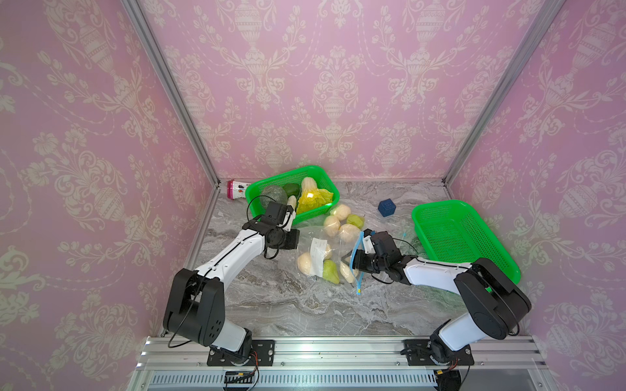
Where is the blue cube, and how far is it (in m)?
(387, 207), 1.057 m
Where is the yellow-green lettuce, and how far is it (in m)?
(309, 200), 1.015 m
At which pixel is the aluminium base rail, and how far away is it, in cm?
(526, 369), 72.6 cm
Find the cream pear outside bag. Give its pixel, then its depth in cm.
(342, 211), 103.3 cm
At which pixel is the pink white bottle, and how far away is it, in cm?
(235, 189), 109.4 cm
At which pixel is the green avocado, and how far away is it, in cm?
(290, 189), 111.6 cm
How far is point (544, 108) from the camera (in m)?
0.737
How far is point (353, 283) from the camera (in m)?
0.870
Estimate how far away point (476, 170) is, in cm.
104.8
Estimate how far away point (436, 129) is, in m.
1.034
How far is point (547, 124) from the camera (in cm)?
73.0
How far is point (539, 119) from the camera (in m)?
0.754
